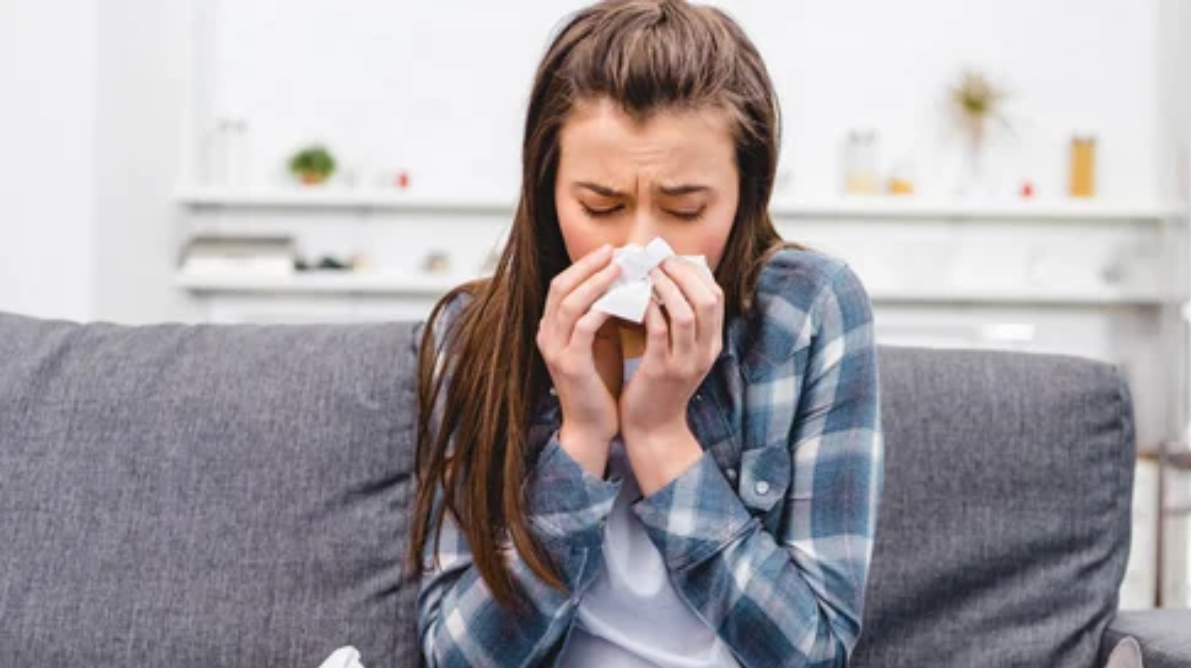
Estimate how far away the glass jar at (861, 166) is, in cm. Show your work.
Endpoints: (860, 130), (861, 194)
True size ≈ 23.4 cm
Apparent size = √((861 − 860)² + (194 − 130)²) = 64 px
Focal length ≈ 1630 px
Depth = focal length × true size / apparent size = 1630 × 23.4 / 64 = 596.0 cm
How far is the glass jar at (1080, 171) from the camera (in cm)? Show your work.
Endpoints: (1083, 135), (1081, 199)
True size ≈ 23.2 cm
Apparent size = √((1083 − 1081)² + (199 − 135)²) = 64 px
Depth = focal length × true size / apparent size = 1630 × 23.2 / 64 = 590.9 cm
